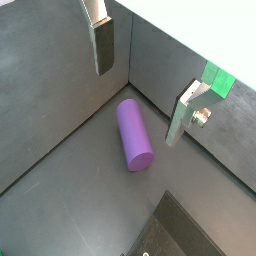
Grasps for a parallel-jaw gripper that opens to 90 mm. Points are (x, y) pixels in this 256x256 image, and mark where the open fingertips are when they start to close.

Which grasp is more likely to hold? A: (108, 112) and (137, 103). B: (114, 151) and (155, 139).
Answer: B

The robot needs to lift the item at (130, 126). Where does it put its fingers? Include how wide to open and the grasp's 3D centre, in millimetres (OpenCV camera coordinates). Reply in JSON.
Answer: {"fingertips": [[116, 142], [149, 132]], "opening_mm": 71, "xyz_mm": [16, 12, 319]}

